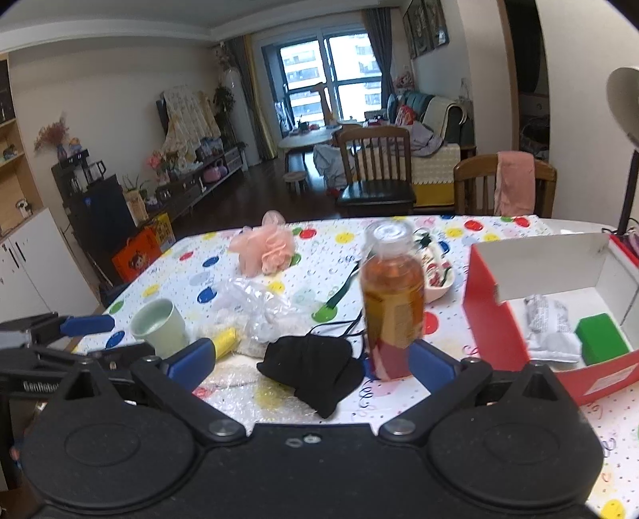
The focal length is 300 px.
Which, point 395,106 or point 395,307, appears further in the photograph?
point 395,106

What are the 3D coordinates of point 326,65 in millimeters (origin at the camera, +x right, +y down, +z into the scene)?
(187, -3344, 3936)

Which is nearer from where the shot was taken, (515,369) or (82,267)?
(515,369)

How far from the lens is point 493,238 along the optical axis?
1.744ft

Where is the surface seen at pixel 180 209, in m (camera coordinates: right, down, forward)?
(-1.484, -0.708, 3.004)

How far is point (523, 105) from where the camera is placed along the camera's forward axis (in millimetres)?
3045

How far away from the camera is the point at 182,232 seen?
291.4cm

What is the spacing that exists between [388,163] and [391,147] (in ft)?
0.382

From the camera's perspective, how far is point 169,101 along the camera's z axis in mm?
2931

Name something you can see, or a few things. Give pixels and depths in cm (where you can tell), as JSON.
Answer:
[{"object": "printed white packet", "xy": [549, 327], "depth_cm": 28.0}, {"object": "green block", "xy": [603, 339]}]

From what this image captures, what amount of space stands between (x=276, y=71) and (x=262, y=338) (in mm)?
5192

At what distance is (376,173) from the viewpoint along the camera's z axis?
1.852 m

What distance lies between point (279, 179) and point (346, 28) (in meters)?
2.796

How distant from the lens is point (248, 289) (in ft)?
1.588

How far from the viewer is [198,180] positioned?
342.1cm

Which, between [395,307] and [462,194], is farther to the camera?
[462,194]

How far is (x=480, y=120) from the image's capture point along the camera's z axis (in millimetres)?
1625

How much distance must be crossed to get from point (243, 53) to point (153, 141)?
7.723ft
